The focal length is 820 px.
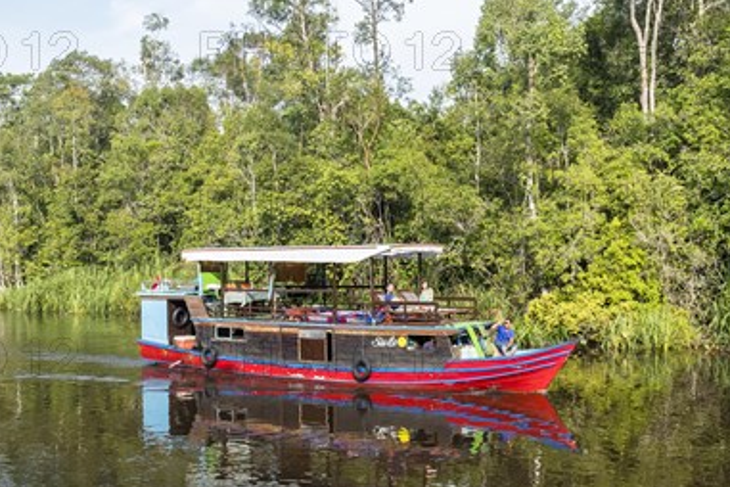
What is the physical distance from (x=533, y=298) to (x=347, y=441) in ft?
49.2

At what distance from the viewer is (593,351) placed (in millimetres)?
26579

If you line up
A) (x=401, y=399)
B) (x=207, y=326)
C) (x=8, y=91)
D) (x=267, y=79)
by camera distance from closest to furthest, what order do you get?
(x=401, y=399) < (x=207, y=326) < (x=267, y=79) < (x=8, y=91)

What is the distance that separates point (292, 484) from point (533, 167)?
19.2 meters

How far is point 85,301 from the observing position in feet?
146

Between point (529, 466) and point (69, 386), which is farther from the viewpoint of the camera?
point (69, 386)

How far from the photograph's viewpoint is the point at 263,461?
14.9 metres

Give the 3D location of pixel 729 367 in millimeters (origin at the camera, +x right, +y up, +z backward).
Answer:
(10503, -3565, -23261)

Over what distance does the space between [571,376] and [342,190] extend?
15571 millimetres

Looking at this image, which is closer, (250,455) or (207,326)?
(250,455)

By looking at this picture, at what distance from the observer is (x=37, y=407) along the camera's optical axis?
19.7 m

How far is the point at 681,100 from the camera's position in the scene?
102 ft

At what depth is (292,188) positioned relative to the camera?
130 ft

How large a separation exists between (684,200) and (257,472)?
761 inches

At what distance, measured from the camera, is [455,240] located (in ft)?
107

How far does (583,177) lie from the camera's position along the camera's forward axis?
90.7ft

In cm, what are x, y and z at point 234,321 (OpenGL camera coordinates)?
(-370, -221, -2336)

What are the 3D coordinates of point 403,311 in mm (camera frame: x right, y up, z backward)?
(1008, -1783, -21360)

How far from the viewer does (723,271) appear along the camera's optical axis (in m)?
28.0

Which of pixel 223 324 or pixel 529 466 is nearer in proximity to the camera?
pixel 529 466

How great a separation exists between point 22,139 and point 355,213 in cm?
3578

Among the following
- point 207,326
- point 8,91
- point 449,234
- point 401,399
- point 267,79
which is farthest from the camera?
point 8,91

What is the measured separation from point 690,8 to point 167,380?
2969 centimetres
